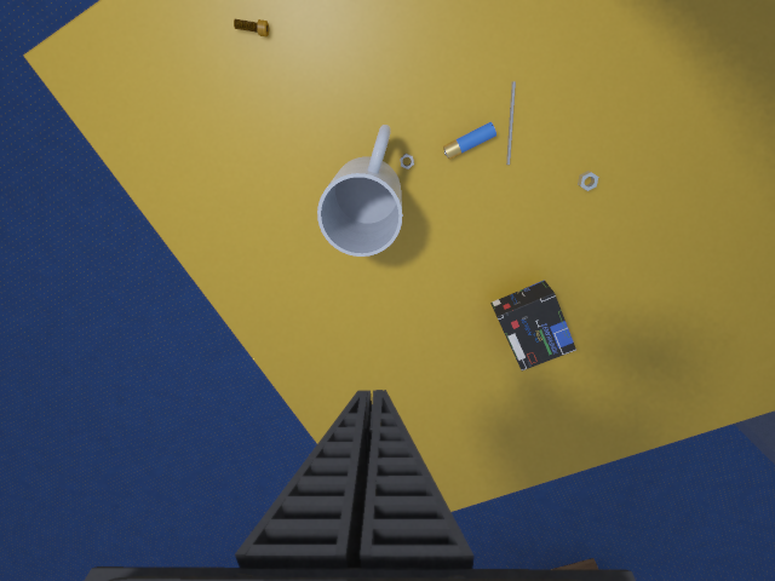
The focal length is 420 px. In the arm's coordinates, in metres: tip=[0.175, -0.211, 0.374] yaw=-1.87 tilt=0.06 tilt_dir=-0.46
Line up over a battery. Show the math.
Battery: at (470, 141)
Spot straight below the gripper: (389, 182)
Gap right in the picture ≈ 0.078 m
Gap up in the picture ≈ 0.038 m
Picture right, in the arm's axes = (cos(yaw), sin(yaw)) = (cos(-1.87), sin(-1.87)) = (-0.295, -0.956)
Picture up, in the arm's axes = (-sin(yaw), cos(yaw)) = (0.956, -0.295)
Move = gap right × picture right + gap up × picture up = 0.078 × (-0.295, -0.956) + 0.038 × (0.956, -0.295) = (0.013, -0.086) m
New position = tip + move = (0.175, -0.211) + (0.013, -0.086) = (0.188, -0.297) m
Distance to move = √(0.013² + (-0.086)²) = 0.087 m
Already lined up (within 0.02 m)? 0.087 ≥ 0.02, so no
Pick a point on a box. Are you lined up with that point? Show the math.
Box: at (534, 324)
Spot straight below the gripper: (389, 182)
Gap right in the picture ≈ 0.154 m
Gap up in the picture ≈ -0.154 m
Picture right, in the arm's axes = (cos(yaw), sin(yaw)) = (cos(-1.87), sin(-1.87)) = (-0.295, -0.956)
Picture up, in the arm's axes = (-sin(yaw), cos(yaw)) = (0.956, -0.295)
Move = gap right × picture right + gap up × picture up = 0.154 × (-0.295, -0.956) + (-0.154) × (0.956, -0.295) = (-0.193, -0.102) m
New position = tip + move = (0.175, -0.211) + (-0.193, -0.102) = (-0.018, -0.313) m
Distance to move = √((-0.193)² + (-0.102)²) = 0.218 m
Lined up (within 0.02 m)? 0.218 ≥ 0.02, so no
